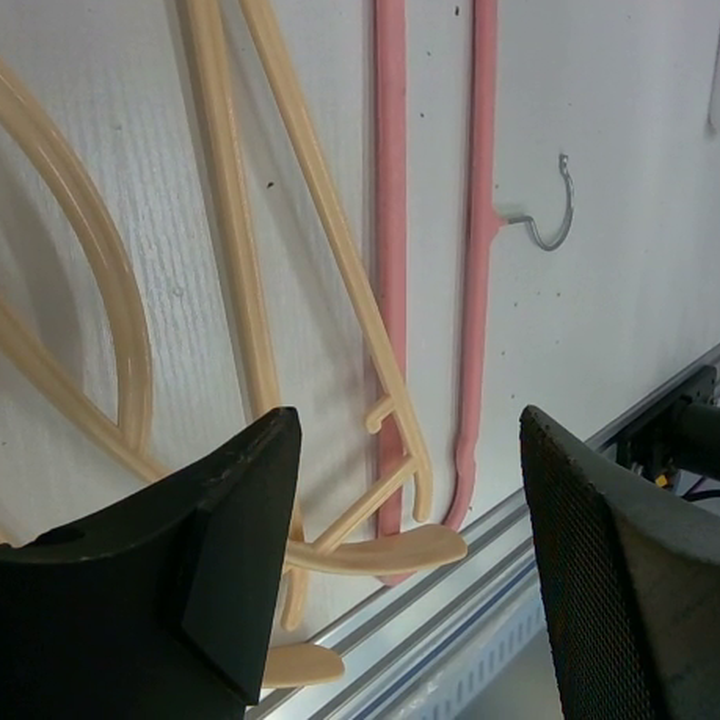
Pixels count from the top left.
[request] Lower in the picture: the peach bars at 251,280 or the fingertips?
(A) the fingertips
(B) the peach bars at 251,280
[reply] (A)
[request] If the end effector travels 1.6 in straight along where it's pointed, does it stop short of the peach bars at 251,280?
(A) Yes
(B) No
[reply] (A)
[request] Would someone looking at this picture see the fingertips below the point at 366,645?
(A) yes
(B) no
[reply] (B)
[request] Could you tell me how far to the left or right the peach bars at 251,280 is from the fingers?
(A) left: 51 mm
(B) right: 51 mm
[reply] (A)
